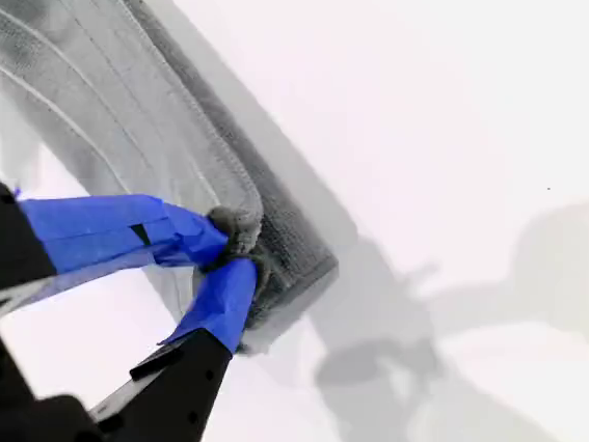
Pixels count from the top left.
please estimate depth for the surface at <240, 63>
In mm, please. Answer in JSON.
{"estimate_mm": 204}
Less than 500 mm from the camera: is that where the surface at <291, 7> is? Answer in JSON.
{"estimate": true}
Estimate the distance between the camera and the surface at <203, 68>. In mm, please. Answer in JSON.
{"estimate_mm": 205}
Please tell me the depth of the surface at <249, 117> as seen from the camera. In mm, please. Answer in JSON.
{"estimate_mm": 206}
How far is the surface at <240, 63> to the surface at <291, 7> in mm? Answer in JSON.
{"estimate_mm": 32}
